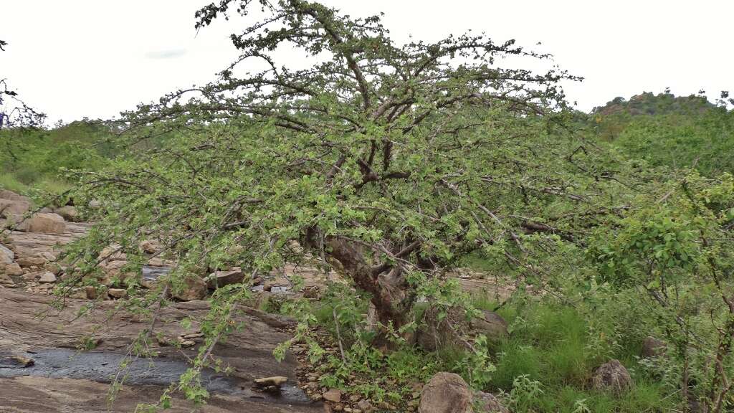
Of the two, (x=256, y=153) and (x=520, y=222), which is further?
(x=520, y=222)

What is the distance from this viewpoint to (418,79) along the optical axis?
524cm

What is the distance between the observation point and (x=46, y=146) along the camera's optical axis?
77.9ft

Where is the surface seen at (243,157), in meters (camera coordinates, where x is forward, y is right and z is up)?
(4.05, -1.06, 0.42)

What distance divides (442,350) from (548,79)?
3.48m

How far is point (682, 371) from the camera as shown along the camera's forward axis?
183 inches

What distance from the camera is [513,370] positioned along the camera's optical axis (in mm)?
5277

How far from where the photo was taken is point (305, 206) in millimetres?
3252

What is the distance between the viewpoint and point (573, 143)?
214 inches

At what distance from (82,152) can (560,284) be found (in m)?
4.70

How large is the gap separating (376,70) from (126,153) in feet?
10.5

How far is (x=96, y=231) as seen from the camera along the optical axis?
3.62m

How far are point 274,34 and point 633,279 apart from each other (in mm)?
3800

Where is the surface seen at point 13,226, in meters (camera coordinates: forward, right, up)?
(3.83, -2.86, -0.16)

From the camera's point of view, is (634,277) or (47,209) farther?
(47,209)

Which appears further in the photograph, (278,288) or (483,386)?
(278,288)

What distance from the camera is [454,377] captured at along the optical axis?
4699mm

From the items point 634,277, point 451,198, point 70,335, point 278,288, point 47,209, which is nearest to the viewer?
point 634,277

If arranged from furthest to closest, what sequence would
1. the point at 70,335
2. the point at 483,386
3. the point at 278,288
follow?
1. the point at 278,288
2. the point at 70,335
3. the point at 483,386

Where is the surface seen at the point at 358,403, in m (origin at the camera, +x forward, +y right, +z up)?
(5.04, -0.09, -2.09)

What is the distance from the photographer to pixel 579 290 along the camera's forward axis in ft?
11.2

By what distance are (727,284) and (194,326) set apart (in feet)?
20.4

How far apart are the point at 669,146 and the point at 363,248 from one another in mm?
15205
